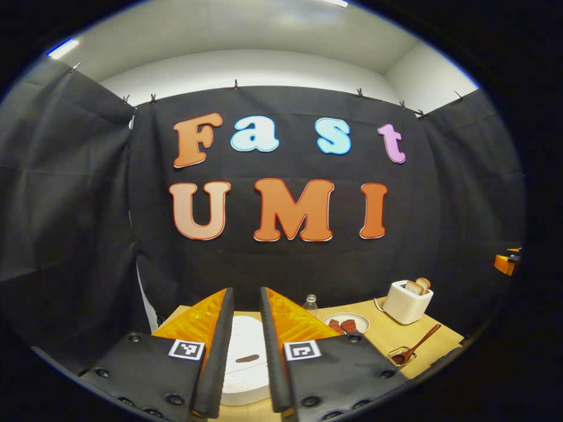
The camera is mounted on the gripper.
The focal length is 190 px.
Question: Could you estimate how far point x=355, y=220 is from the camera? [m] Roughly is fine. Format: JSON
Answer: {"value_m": 0.85}

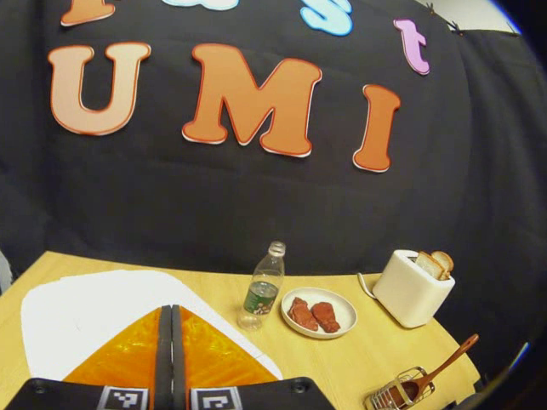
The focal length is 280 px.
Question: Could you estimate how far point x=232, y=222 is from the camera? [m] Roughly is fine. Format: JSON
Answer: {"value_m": 0.76}

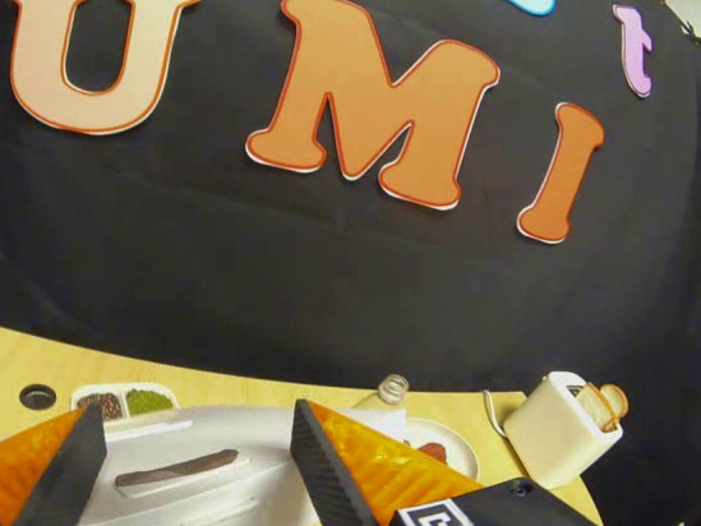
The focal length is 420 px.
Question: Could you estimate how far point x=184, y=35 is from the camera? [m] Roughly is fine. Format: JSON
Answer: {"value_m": 0.44}

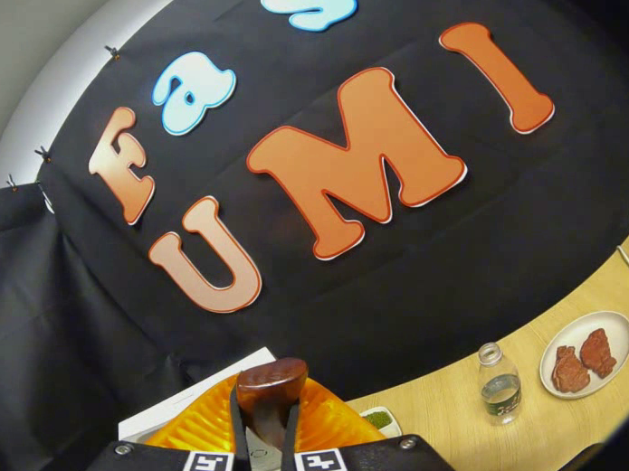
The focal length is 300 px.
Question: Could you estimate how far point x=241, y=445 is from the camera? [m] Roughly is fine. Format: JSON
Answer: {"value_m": 0.07}

